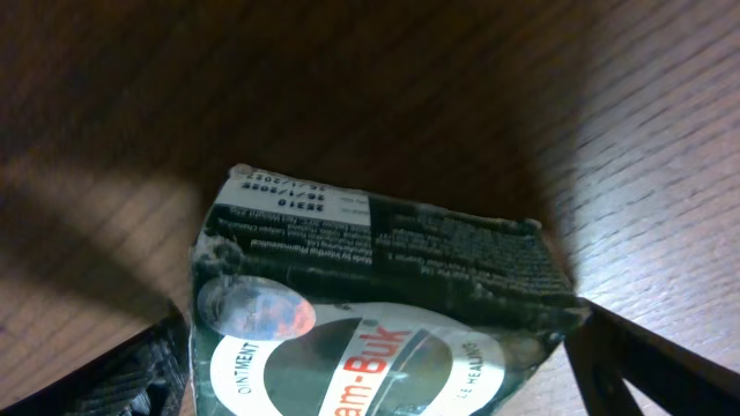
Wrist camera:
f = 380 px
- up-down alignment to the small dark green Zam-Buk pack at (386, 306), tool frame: Up 1.3 inches.
